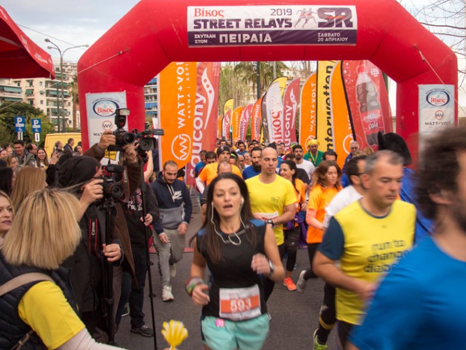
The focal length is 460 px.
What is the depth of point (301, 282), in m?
5.488
